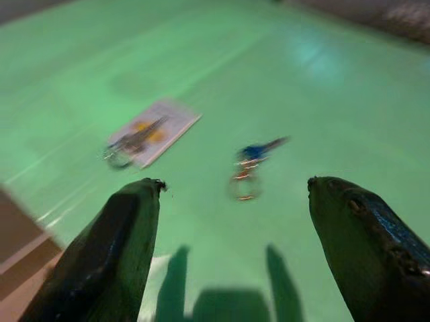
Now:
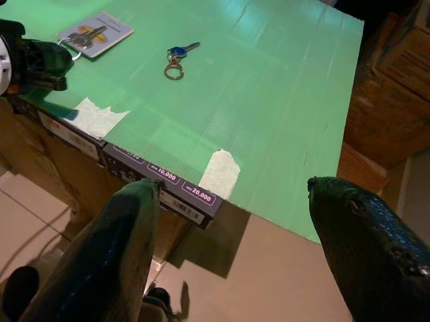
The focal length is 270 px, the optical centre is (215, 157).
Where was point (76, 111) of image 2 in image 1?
hidden
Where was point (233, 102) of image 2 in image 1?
hidden
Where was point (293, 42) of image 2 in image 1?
out of view
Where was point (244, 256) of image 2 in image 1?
out of view
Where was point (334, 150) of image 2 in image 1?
out of view
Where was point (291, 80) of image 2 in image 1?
out of view
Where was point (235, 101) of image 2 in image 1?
hidden
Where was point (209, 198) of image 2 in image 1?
out of view
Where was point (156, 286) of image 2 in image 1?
out of view
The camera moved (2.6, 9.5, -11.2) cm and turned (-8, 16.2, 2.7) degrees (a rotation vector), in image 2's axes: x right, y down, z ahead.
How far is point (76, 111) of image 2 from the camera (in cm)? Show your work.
In image 1: hidden, so can't triangulate
Depth by eye ≈ 27.8 cm
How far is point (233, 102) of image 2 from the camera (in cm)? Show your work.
In image 1: hidden, so can't triangulate
Depth by eye ≈ 33.2 cm
